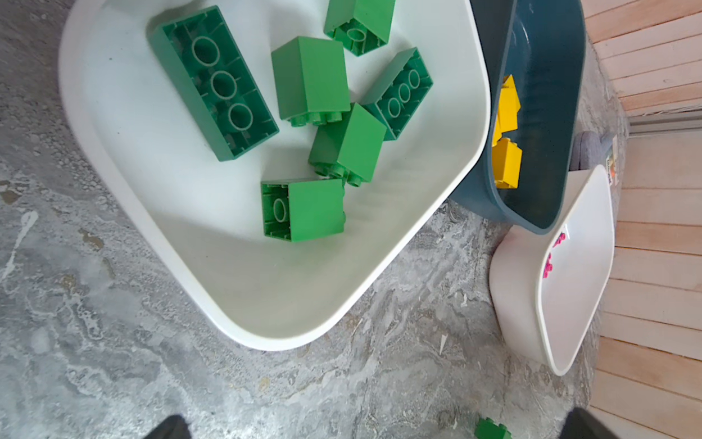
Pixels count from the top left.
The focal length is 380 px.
Relative to the camera, the surface at (x=155, y=322) sits at a depth of 20.5 centimetres.
From the viewpoint of this photo, the surface at (x=91, y=12) is 12.5 centimetres away.
The picture puts the surface at (x=668, y=64) at a depth of 64.2 centimetres.
Measured from the camera, the surface at (x=96, y=327) is 18.8 centimetres away.
The estimated distance from the surface at (x=96, y=327) to the surface at (x=491, y=81) is 29.6 centimetres.
